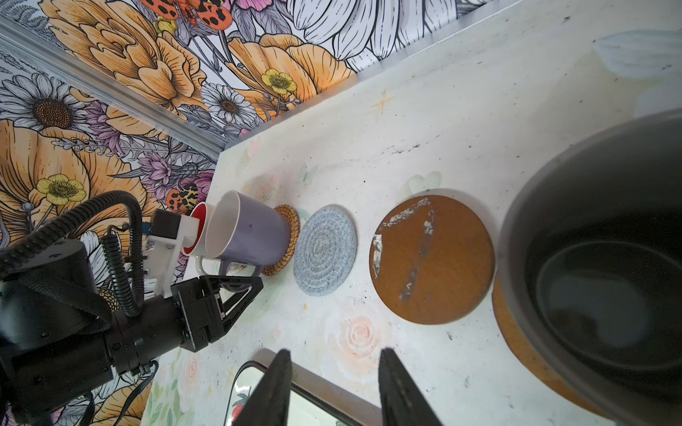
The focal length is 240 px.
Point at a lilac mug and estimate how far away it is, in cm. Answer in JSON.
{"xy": [250, 230], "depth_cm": 29.9}
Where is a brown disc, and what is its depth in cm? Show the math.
Position in the image: (432, 258)
Opposite edges: (386, 306), (477, 214)
Size in the image = sqrt((477 - 386)^2 + (306 - 214)^2) = 129 px
True size ≈ 10.9 cm
Depth = focal length * true size / size in the image = 240 * 10.9 / 129 = 20.3 cm
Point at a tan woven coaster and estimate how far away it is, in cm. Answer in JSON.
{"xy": [291, 240], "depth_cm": 35.0}
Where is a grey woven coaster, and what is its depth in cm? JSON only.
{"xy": [324, 250], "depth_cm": 30.2}
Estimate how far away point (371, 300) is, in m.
0.249
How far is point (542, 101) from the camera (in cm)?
19.8
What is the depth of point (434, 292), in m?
0.200
